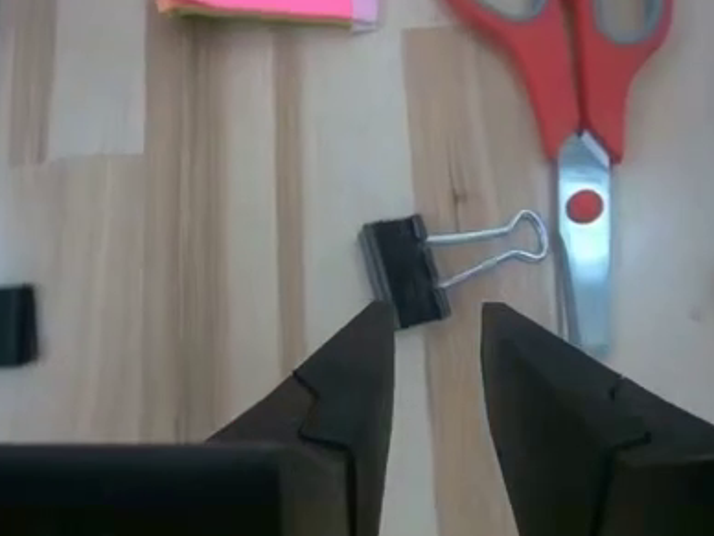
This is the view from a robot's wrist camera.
Question: To push the scissors seen at (575, 61) off the farther of the photo's left and right edges, which side of it do I poke, right or left?
Answer: right

Question: If a sheet slid horizontally across the camera's lens and covered the scissors seen at (575, 61) before the binder clip seen at (424, 260), which side did it come in from, left or right?
Answer: right

